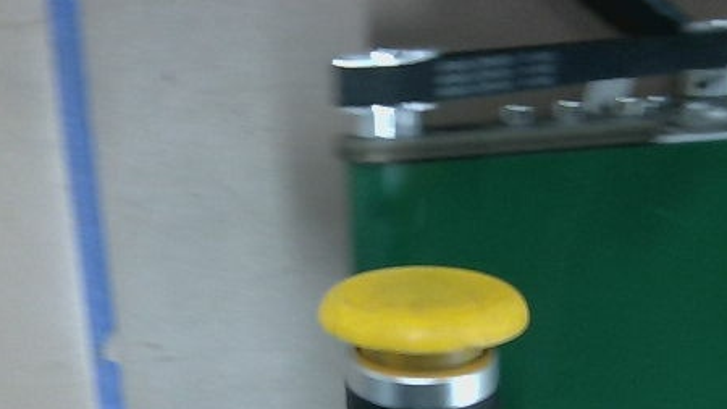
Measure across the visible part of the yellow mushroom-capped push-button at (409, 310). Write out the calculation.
Physical span ≈ 4.2 cm
Edges: (319, 310), (527, 310)
Apparent span = 527 - 319 = 208 px
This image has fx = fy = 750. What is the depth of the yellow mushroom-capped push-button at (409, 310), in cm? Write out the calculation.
Distance = focal length * physical span / apparent span = 750 * 4.2 / 208 = 15.1 cm
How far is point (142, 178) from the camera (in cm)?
25.8
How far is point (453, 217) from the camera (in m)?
0.19
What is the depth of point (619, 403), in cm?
21.1
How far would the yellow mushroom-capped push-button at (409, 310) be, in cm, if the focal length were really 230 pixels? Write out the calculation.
Distance = focal length * physical span / apparent span = 230 * 4.2 / 208 = 4.6 cm
